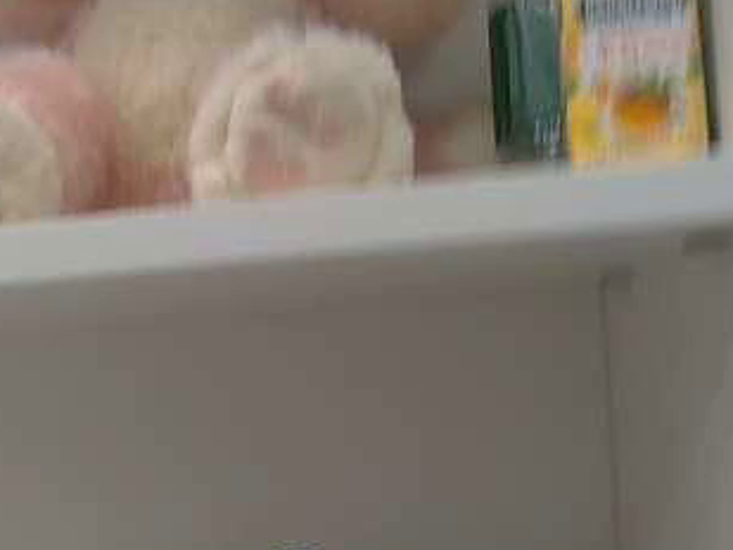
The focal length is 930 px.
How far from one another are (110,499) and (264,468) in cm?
9.0

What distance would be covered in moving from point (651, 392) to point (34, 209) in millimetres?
265

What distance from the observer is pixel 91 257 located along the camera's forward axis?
0.891 feet

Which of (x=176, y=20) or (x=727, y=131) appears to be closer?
(x=727, y=131)

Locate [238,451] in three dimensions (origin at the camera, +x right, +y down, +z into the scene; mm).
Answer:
(-70, 97, 500)

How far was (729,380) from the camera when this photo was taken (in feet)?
1.03

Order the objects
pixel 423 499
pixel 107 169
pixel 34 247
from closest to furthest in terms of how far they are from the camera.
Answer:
pixel 34 247 → pixel 107 169 → pixel 423 499

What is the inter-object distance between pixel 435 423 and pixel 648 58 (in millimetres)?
240

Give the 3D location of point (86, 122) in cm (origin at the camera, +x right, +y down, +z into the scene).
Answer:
(-10.4, -5.7, 34.5)

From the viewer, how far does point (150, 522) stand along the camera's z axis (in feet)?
1.63

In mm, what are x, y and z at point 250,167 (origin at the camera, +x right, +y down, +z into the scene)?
(-37, -33, 298)

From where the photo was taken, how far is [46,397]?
1.661ft

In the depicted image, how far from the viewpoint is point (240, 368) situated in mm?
504

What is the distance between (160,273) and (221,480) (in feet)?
0.82

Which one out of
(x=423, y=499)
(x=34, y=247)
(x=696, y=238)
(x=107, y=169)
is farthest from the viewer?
(x=423, y=499)

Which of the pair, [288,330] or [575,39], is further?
[288,330]

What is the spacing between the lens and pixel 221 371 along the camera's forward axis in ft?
1.65

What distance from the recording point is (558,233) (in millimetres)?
268

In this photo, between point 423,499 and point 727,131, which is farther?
point 423,499

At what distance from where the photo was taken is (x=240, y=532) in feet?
1.62

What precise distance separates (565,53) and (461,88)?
0.347 feet

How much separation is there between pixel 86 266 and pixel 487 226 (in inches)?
4.58

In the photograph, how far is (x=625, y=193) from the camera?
26.6 cm
